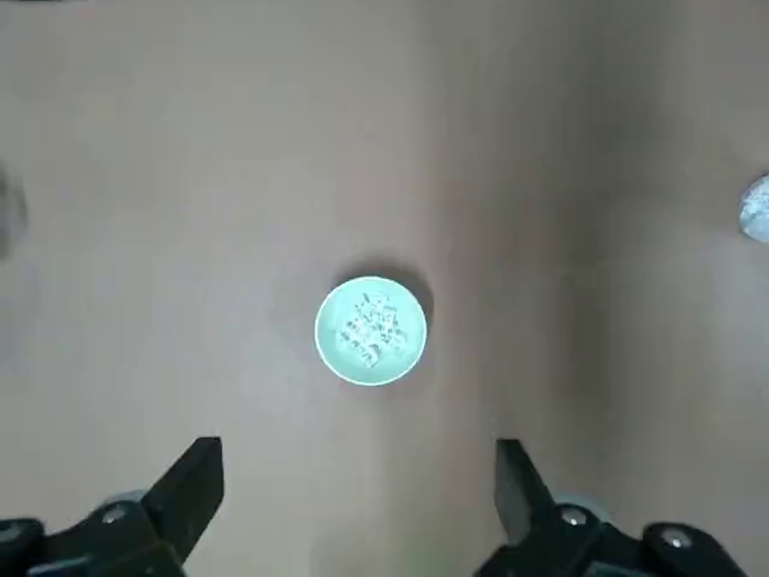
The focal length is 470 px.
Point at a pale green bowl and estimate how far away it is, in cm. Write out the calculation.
Pixel: (343, 357)
Endpoints: (315, 331), (427, 331)
Size in pixels = 427 - 315 = 112 px
Actual size ~ 13.7 cm
Depth = focal length * actual size / size in pixels = 470 * 13.7 / 112 = 57.5 cm
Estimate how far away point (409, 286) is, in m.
0.609
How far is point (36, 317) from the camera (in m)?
0.604
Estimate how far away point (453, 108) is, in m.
0.577
